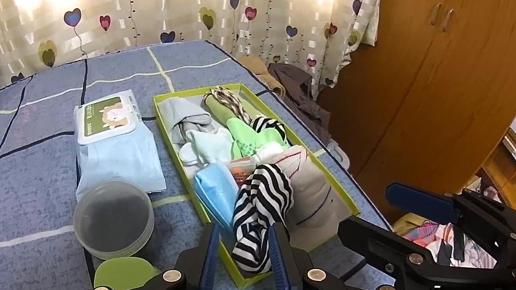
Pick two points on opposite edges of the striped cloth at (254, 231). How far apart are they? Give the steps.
Physical size ≈ 9.6 cm
Endpoints: (241, 270), (277, 165)
Size in the image = √((277 - 241)² + (270 - 165)²) = 111 px
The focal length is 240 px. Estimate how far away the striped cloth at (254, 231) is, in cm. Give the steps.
Depth = focal length × physical size / size in the image = 240 × 9.6 / 111 = 20.8 cm
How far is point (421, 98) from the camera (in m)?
0.68
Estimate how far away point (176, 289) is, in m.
0.07
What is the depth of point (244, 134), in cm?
27.2
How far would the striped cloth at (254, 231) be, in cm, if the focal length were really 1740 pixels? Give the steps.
Depth = focal length × physical size / size in the image = 1740 × 9.6 / 111 = 150.5 cm
